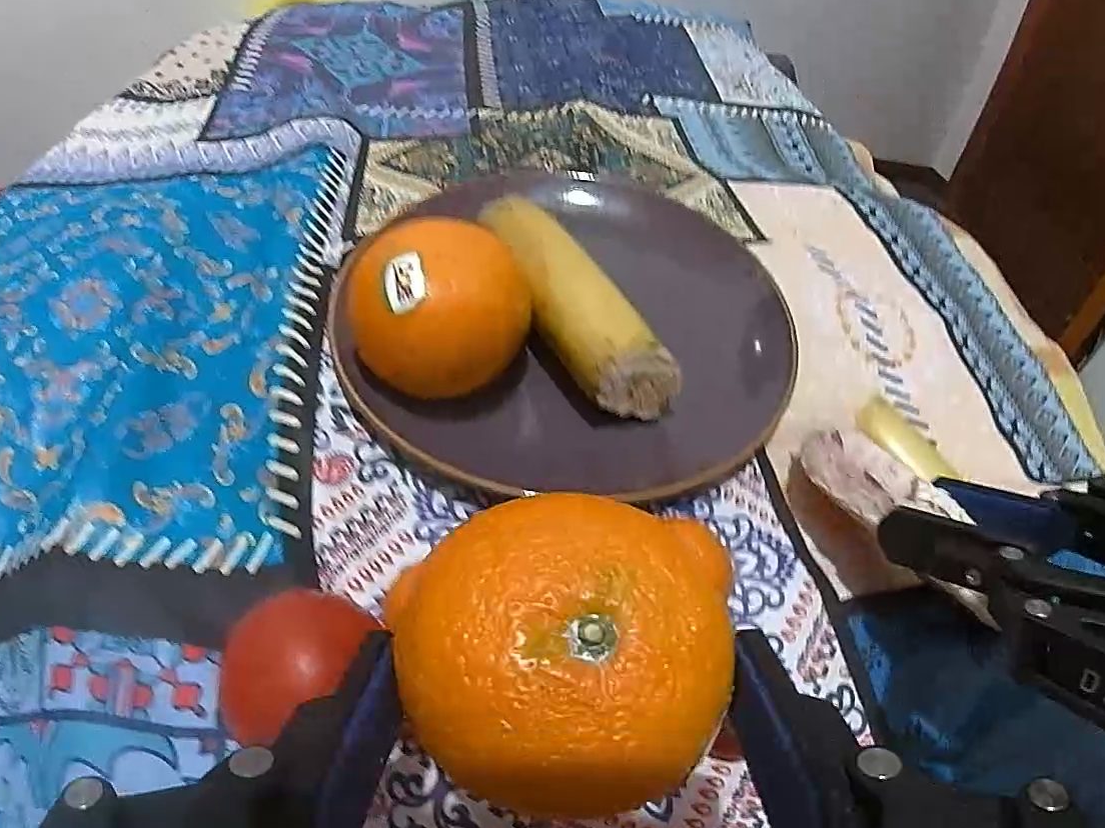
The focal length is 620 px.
Compared with the red tomato at (291, 648), is the brown plate at (518, 436) further right or left in the photo?
right

Measured from the camera, is the red tomato at (291, 648) farther or closer than the brown plate at (518, 436)?
closer

From the red tomato at (291, 648), in which camera directions and by how much does the patterned blue patchwork cloth at (102, 436) lie? Left/right, up/down, forward/back please. In cm, please.
11.0 centimetres to the left / 5.7 centimetres up / 5.2 centimetres forward

To put the orange at (435, 296) at the brown plate at (518, 436), which way in the frame must it move? Answer with up or down.
down

Would you say the orange at (435, 296) is wider than 10 centimetres?
no

From the camera's view, to reach the patterned blue patchwork cloth at (102, 436), which way must the orange at (435, 296) travel horizontally?
left

